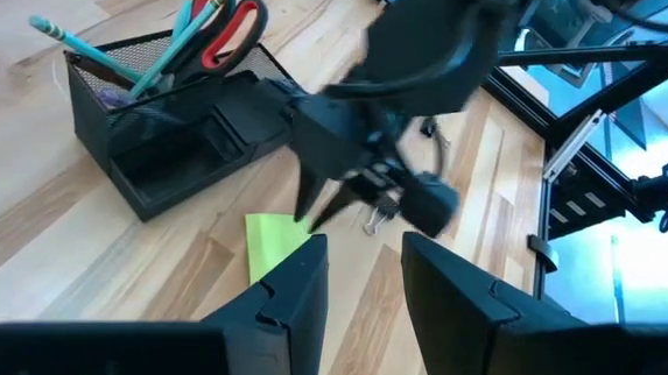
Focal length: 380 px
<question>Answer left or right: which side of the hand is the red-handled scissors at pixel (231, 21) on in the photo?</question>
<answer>left</answer>
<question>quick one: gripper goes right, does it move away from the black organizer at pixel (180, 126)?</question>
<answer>yep</answer>
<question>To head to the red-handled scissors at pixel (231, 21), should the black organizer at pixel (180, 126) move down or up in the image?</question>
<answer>up</answer>
